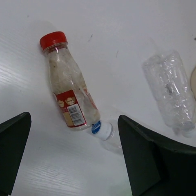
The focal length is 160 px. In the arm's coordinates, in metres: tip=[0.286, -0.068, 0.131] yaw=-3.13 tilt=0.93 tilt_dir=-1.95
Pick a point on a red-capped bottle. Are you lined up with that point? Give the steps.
Red-capped bottle: at (70, 92)
Where the gripper would land if it went straight down: (42, 106)
Offset right in the image ≈ 0.027 m
Offset up in the image ≈ 0.024 m
Image right, in the arm's axes = (cos(yaw), sin(yaw)) = (cos(-3.13), sin(-3.13)) = (-1.000, -0.012)
Image up, in the arm's axes = (-sin(yaw), cos(yaw)) = (0.012, -1.000)
Move = offset right · image right + offset up · image up = 0.027 · (-1.000, -0.012) + 0.024 · (0.012, -1.000) = (-0.027, -0.024) m
Goal = tip + move = (0.286, -0.068) + (-0.027, -0.024) = (0.259, -0.092) m
Length of the move = √((-0.027)² + (-0.024)²) = 0.036 m
Lined up (within 0.02 m)? 0.036 ≥ 0.02, so no
